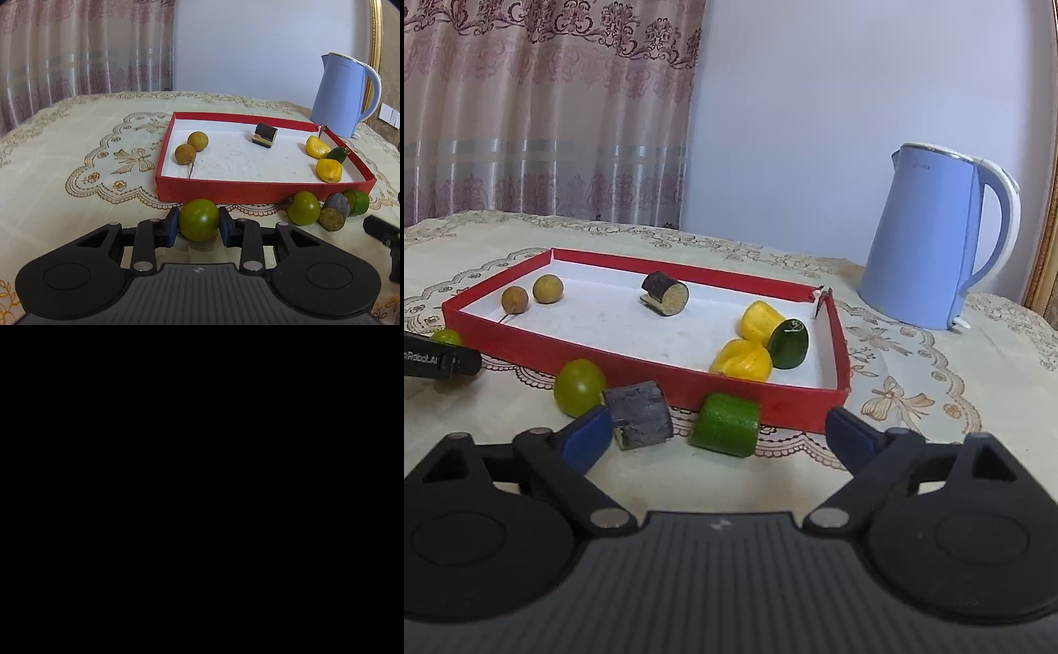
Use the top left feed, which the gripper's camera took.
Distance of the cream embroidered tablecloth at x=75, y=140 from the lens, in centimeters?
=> 29.5 centimeters
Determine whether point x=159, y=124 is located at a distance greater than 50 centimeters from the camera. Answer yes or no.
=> No
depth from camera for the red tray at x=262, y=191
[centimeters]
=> 18.0 centimeters
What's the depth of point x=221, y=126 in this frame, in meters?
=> 0.332 meters
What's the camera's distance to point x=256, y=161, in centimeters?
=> 26.3 centimeters
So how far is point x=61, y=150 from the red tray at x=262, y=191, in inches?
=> 12.7 inches
